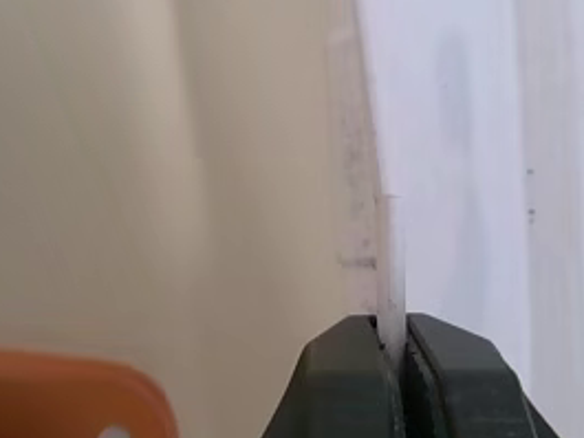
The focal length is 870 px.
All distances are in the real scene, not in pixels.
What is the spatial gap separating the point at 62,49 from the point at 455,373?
103mm

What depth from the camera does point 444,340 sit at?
0.084 metres

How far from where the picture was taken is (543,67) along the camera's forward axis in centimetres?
16.7

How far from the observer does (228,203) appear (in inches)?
6.55

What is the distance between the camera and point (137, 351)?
144 mm

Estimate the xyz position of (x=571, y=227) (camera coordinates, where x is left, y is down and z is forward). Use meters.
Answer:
(-0.054, 0.002, 0.167)

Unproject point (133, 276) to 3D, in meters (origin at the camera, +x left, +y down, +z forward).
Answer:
(0.027, 0.010, 0.149)

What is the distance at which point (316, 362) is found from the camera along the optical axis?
7.9cm

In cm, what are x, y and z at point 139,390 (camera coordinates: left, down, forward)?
(2.3, 2.7, 13.3)

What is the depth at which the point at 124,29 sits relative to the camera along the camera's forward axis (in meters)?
0.163

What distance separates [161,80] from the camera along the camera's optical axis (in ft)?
0.542

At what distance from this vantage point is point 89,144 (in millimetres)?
151

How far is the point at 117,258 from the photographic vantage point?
5.82 inches
